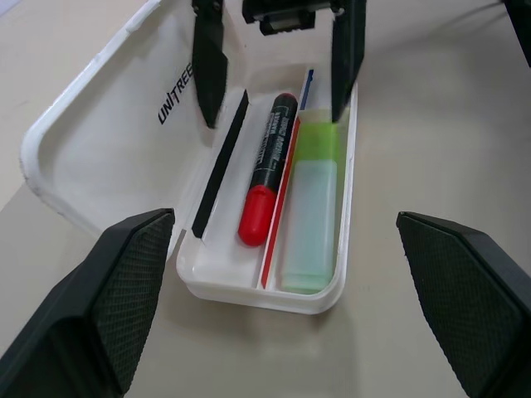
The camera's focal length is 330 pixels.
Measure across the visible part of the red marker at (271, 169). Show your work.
Physical size ≈ 1.8 cm
Opposite edges: (254, 166), (281, 172)
Size in the image = √((281 − 254)² + (172 − 166)²) = 28 px
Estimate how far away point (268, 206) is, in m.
0.19
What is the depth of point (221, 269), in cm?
18.0
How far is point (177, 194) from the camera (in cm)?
18.9
